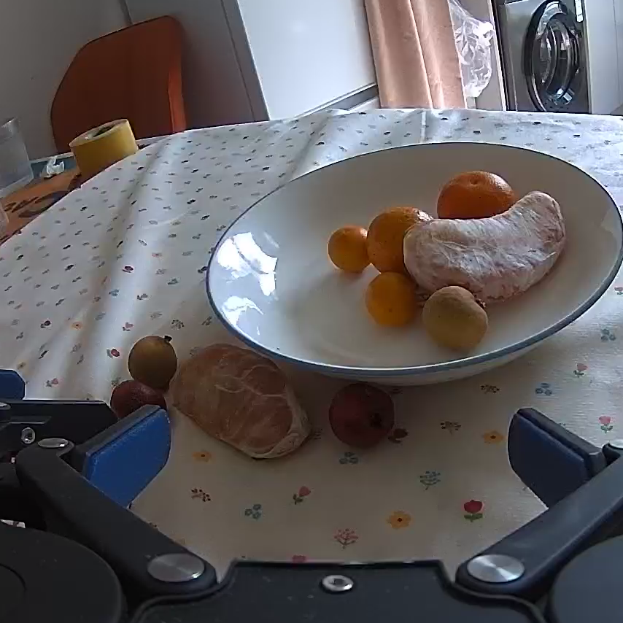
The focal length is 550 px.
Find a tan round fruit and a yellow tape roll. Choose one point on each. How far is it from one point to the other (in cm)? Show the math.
Tan round fruit: pixel (452, 316), depth ≈ 22.3 cm
Yellow tape roll: pixel (103, 146), depth ≈ 59.1 cm
Offset across the image ≈ 36.8 cm
Depth offset = 59.1 − 22.3 = 36.8 cm
Distance = √(offset across the image² + depth offset²) = √(36.8² + 36.8²) = 52.0 cm
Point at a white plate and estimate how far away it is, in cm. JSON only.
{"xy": [274, 284], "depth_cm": 29.3}
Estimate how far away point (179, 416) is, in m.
0.24
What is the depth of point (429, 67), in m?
1.28
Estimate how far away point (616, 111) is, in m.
2.19
